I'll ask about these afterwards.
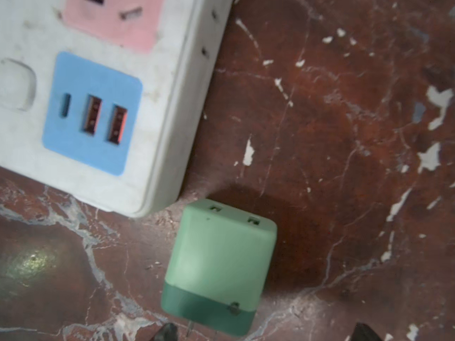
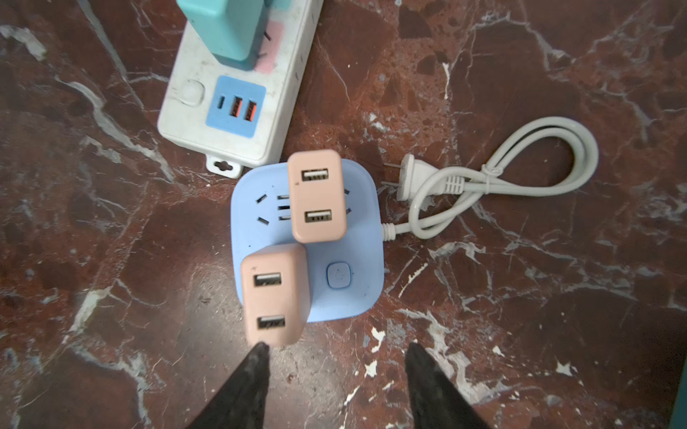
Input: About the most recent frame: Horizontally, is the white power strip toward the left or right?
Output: Left.
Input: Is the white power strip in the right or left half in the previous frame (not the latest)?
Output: Left.
